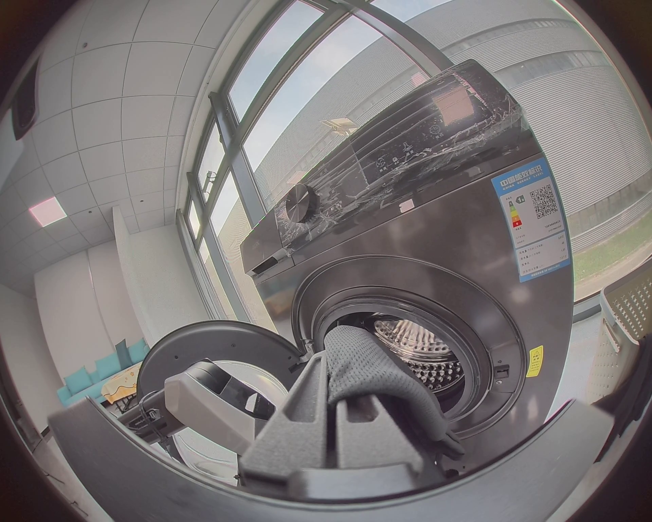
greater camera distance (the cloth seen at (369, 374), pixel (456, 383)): pixel (456, 383)
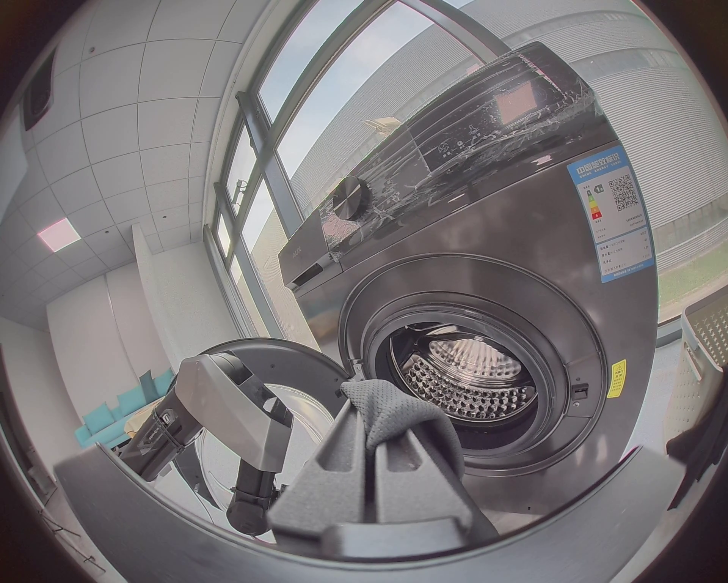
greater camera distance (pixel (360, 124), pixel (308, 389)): pixel (360, 124)
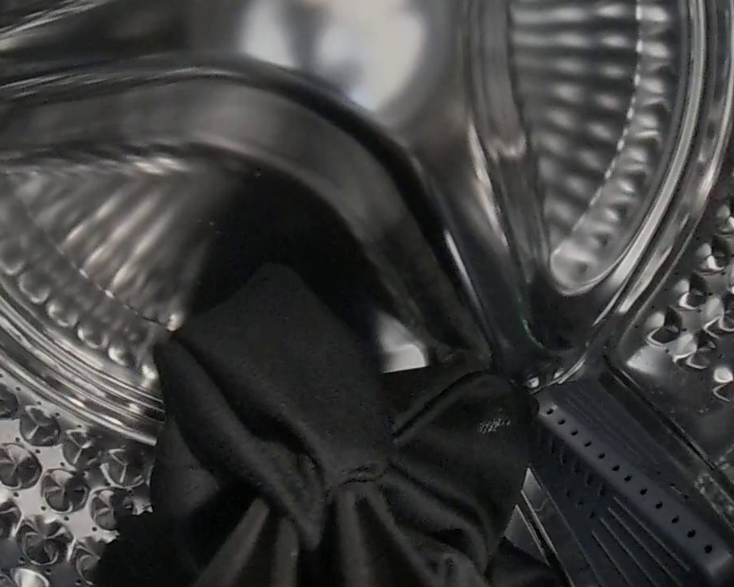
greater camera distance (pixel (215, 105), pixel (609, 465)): pixel (609, 465)
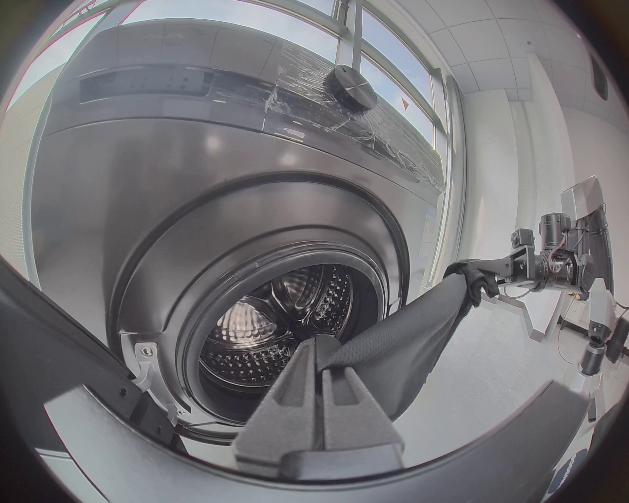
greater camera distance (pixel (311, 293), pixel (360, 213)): pixel (311, 293)
